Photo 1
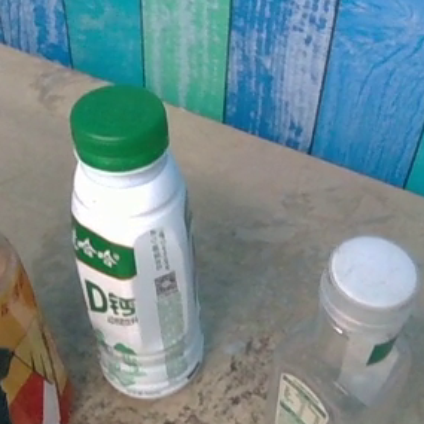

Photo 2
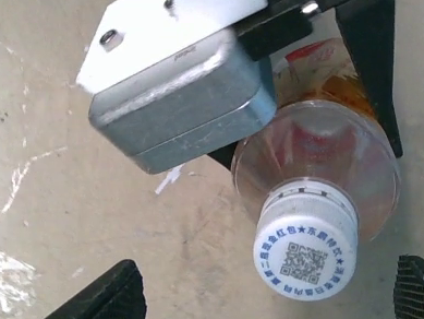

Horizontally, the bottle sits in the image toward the right.
